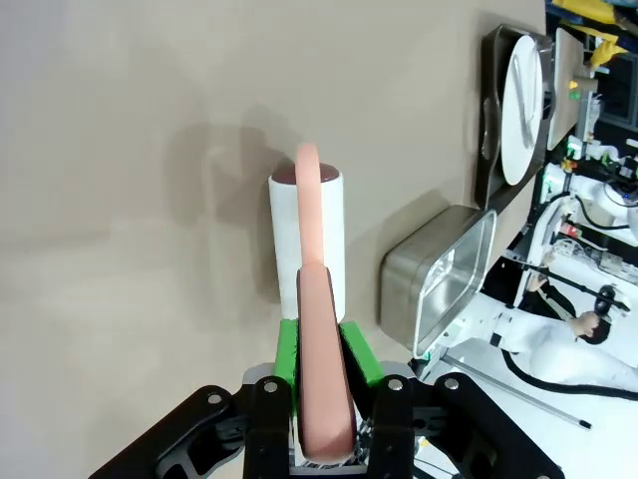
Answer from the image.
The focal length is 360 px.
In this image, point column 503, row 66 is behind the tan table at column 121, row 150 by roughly 0.277 meters.
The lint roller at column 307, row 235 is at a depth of 0.175 meters.
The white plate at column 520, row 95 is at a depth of 0.489 meters.
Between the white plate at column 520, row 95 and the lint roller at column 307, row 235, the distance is 0.516 meters.
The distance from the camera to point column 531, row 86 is 0.519 meters.
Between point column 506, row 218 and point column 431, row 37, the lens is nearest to point column 431, row 37.
